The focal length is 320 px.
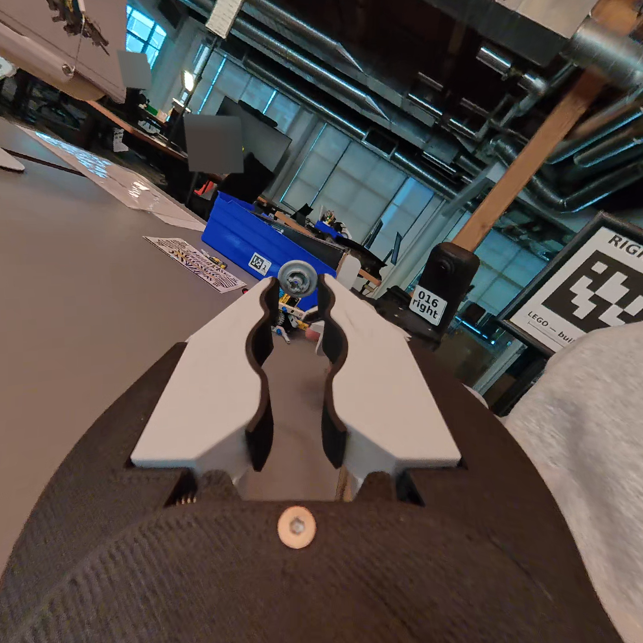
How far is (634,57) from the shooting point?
2031 mm

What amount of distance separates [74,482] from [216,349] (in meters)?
0.042

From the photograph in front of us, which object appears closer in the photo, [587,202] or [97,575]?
[97,575]

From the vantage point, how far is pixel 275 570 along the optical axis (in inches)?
1.82

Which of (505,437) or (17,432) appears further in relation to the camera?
(17,432)

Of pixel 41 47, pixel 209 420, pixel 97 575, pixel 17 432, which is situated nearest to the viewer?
pixel 97 575

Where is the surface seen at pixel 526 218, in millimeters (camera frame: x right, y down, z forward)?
(3088, -1569, 4983)

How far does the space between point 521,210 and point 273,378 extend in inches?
223.39

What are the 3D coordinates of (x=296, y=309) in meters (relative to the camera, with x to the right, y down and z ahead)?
(-0.038, -0.018, 0.453)

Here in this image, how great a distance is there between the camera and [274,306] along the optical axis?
121 mm

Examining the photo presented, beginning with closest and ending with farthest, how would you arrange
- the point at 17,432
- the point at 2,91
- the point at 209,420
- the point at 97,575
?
the point at 97,575
the point at 209,420
the point at 17,432
the point at 2,91

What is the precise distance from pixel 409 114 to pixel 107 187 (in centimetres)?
514.8

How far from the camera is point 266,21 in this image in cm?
457.5

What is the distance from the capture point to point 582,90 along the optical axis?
245.4 centimetres

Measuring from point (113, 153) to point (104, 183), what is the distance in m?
5.179

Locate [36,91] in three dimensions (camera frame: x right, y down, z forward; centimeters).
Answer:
(-368.7, -297.2, 376.4)

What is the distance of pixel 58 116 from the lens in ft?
13.133

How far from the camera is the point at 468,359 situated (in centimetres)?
452.1

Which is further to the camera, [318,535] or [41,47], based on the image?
[41,47]

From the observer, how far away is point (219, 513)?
2.04 inches

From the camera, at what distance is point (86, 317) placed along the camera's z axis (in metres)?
0.236

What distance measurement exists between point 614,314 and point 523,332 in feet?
0.532

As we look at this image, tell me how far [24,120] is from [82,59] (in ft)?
14.586
